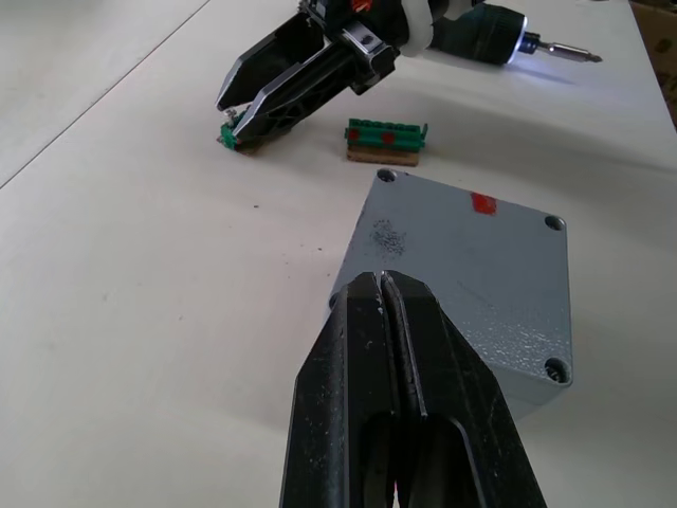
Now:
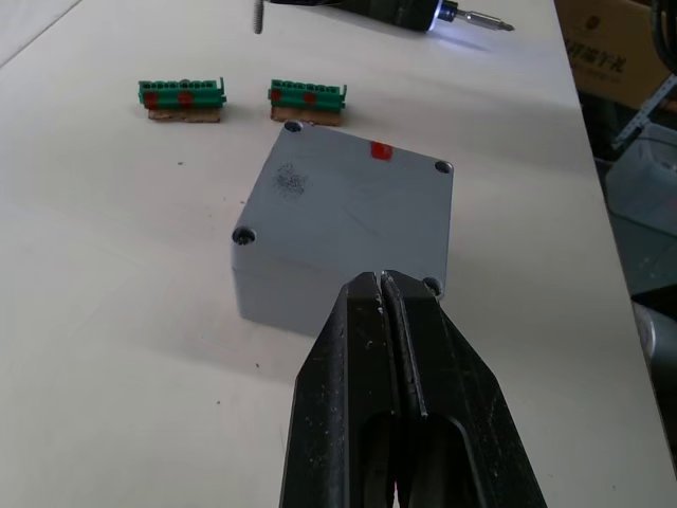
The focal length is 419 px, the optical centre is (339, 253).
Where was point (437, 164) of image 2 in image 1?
[547, 219]
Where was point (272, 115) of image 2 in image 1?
[348, 155]
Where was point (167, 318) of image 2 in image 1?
[243, 375]
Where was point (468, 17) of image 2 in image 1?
[550, 49]
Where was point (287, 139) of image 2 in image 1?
[380, 190]
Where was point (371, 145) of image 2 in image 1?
[472, 197]
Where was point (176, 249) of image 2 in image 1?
[252, 298]
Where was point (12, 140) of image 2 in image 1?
[95, 179]
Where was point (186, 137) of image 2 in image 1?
[262, 176]
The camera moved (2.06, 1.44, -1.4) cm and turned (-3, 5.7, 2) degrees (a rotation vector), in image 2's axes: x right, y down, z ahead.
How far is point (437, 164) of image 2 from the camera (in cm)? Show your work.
Match in image 1: (547, 219)
Lens distortion: small
Corrected for the turn = (547, 219) rotated by (3, -5.7, -2) degrees = (497, 192)
Shift in x = 497 - 437 = 60 px
Pixels from centre = 497 - 339 = 158 px
Depth = (focal length · move right - pixels from centre · move ahead) / shift = (419 · 2.06 - 158 · (-1.4)) / 60 = (863.14 - (-221.2)) / 60 = 1084.34 / 60 = 18.1 cm
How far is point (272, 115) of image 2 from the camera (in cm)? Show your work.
Match in image 1: (348, 155)
Lens distortion: small
Corrected for the turn = (348, 155) rotated by (3, -5.7, -2) degrees = (302, 132)
Shift in x = 302 - 272 = 30 px
Pixels from centre = 302 - 339 = -37 px
Depth = (focal length · move right - pixels from centre · move ahead) / shift = (419 · 2.06 - (-37) · (-1.4)) / 30 = (863.14 - 51.8) / 30 = 811.34 / 30 = 27.0 cm
